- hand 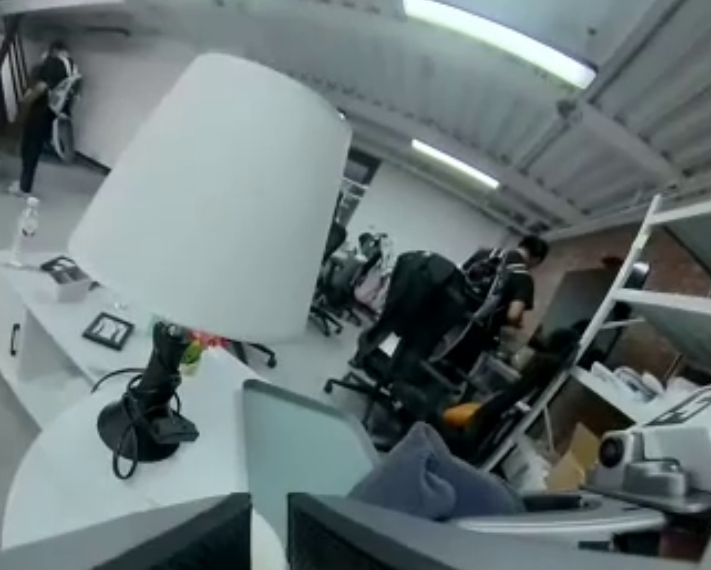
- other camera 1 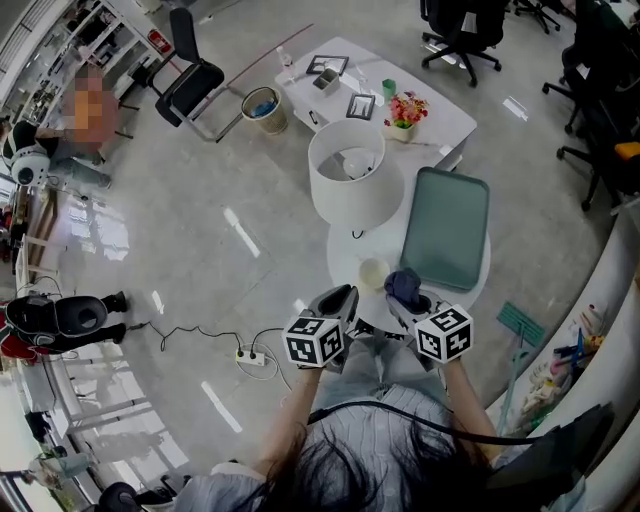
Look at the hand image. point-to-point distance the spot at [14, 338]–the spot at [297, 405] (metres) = 0.925
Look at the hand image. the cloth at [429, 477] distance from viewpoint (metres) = 0.135
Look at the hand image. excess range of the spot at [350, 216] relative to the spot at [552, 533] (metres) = 4.801
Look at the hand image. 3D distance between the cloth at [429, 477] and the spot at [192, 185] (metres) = 0.196
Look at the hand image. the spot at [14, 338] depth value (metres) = 0.668
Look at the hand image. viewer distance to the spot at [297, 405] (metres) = 0.552
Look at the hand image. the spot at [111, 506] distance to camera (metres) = 0.198
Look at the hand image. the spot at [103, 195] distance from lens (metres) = 0.185
